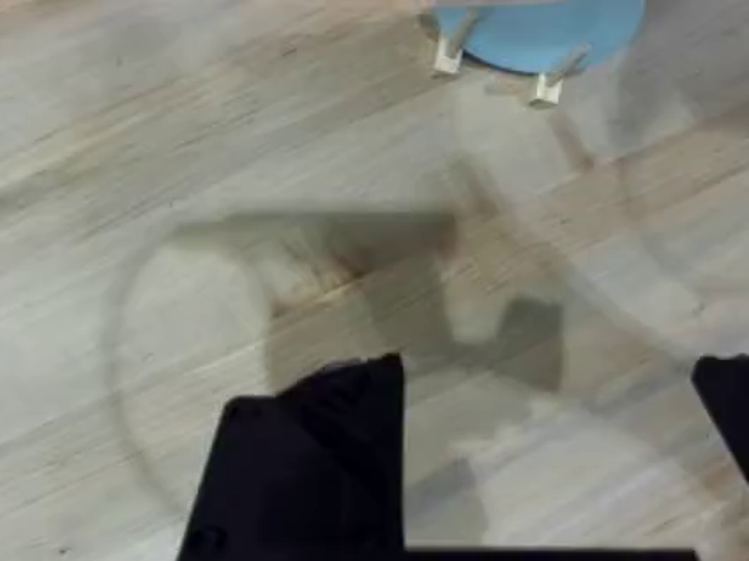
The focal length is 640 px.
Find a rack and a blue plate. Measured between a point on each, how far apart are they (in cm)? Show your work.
Rack: pixel (449, 59), depth ≈ 40.1 cm
Blue plate: pixel (534, 27), depth ≈ 37.3 cm
Difference in the image plane ≈ 4.8 cm
Depth difference = 40.1 − 37.3 = 2.8 cm
Distance = √(difference in the image plane² + depth difference²) = √(4.8² + 2.8²) = 5.6 cm
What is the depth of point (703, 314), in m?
0.455
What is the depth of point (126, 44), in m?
0.388
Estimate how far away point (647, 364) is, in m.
0.450
